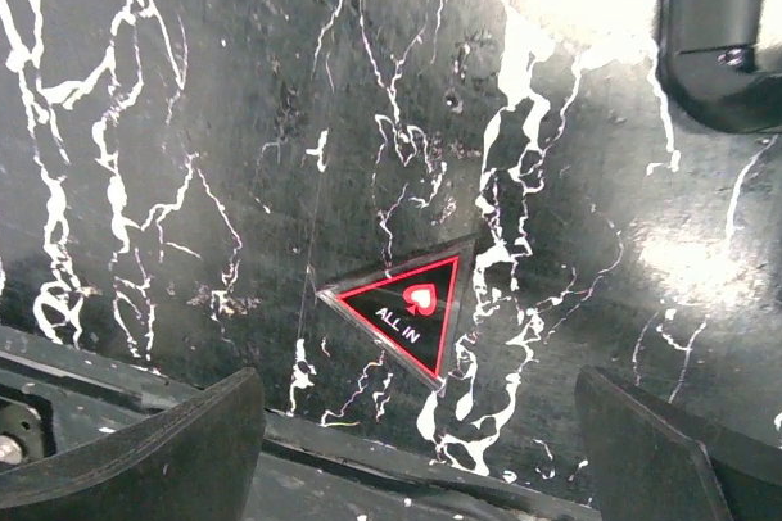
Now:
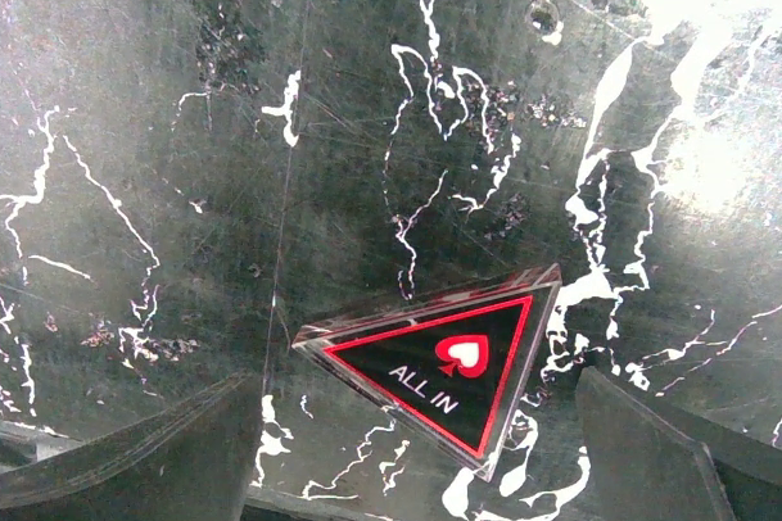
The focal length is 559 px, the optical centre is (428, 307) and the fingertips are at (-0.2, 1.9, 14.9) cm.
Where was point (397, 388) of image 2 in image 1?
[381, 324]
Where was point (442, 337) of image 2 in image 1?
[407, 285]
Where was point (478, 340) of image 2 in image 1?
[428, 287]
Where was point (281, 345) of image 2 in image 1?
[311, 300]
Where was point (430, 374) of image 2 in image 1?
[401, 313]
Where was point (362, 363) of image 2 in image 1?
[360, 306]
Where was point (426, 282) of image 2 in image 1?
[399, 254]
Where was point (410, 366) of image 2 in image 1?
[388, 307]
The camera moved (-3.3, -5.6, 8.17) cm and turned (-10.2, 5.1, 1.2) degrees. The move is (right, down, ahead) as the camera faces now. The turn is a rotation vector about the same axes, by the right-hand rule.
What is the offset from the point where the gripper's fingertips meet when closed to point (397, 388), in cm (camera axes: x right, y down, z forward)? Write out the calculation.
In image 1: (381, 324)
Lens distortion: small
Corrected for the turn = (381, 324) rotated by (10.2, -5.1, -1.2) degrees = (329, 225)
Shift in y = 225 − 388 = -163 px
Pixels from centre = 225 − 307 = -82 px
Depth = (focal length × move down − pixels from centre × move ahead) / shift = (559 × (-5.6) − (-82) × 8.17) / (-163) = (-3130.4 − (-669.94)) / (-163) = -2460.46 / (-163) = 15.1 cm
Right of the camera = (x − centre x) × depth / focal length = (397 − 428) × 15.1 / 559 = -0.8 cm
Down from the camera = (y − centre y) × depth / focal length = (388 − 307) × 15.1 / 559 = 2.2 cm
Offset = (right, down, depth) − fingertips = (-0.8, 2.2, 15.1) − (-0.2, 1.9, 14.9) = (-0.6, 0.3, 0.2) cm
Would closing now pinch that exact spot? yes
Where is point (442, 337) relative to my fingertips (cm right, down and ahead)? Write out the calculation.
In image 1: (407, 285)
Lens distortion: small
Corrected for the turn = (407, 285) rotated by (10.2, -5.1, -1.2) degrees = (354, 184)
Shift in y = 184 − 337 = -153 px
Pixels from centre = 184 − 307 = -123 px
Depth = (focal length × move down − pixels from centre × move ahead) / shift = (559 × (-5.6) − (-123) × 8.17) / (-153) = (-3130.4 − (-1004.91)) / (-153) = -2125.49 / (-153) = 13.9 cm
Right of the camera = (x − centre x) × depth / focal length = (442 − 428) × 13.9 / 559 = 0.3 cm
Down from the camera = (y − centre y) × depth / focal length = (337 − 307) × 13.9 / 559 = 0.7 cm
Offset = (right, down, depth) − fingertips = (0.3, 0.7, 13.9) − (-0.2, 1.9, 14.9) = (0.5, -1.2, -1.0) cm
Would closing now pinch that exact spot? maybe
